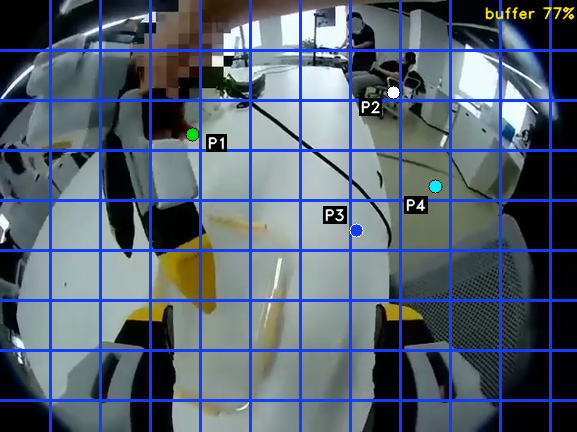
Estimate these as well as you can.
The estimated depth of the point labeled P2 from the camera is 6.9 feet.
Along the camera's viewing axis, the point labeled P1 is 0.5 feet out.
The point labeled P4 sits 4.8 feet from the camera.
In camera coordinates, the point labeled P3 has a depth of 0.9 feet.
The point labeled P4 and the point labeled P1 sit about 6.9 feet from each other.
